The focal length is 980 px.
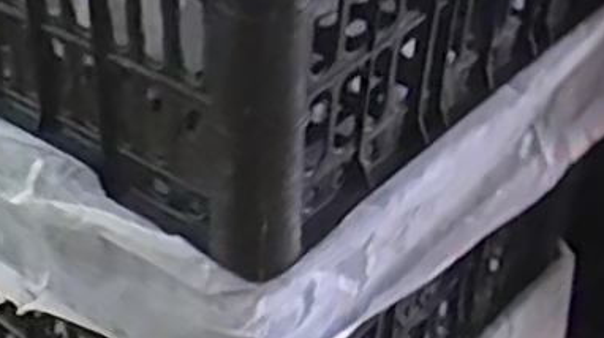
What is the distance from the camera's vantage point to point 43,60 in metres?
0.53

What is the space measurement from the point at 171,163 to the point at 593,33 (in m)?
0.35

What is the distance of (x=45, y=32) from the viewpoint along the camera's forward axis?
1.695ft

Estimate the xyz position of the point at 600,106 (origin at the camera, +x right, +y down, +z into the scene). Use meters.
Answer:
(0.229, -0.047, 0.806)

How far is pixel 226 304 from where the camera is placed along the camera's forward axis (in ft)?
1.63

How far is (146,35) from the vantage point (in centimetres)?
46.7

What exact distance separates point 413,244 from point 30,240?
24.9cm

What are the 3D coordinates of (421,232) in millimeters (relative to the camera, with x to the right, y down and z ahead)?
(77, 42, 653)

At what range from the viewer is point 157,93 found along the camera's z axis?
48.3 centimetres

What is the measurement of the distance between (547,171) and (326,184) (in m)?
0.28

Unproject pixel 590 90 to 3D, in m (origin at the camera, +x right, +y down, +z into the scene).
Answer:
(0.218, -0.058, 0.794)

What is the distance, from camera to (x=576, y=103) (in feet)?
2.61

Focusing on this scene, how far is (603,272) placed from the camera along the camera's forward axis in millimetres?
992

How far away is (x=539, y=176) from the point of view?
2.466ft

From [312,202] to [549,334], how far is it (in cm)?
48.3

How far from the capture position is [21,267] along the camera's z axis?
0.63 meters

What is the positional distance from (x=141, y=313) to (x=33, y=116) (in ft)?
0.43
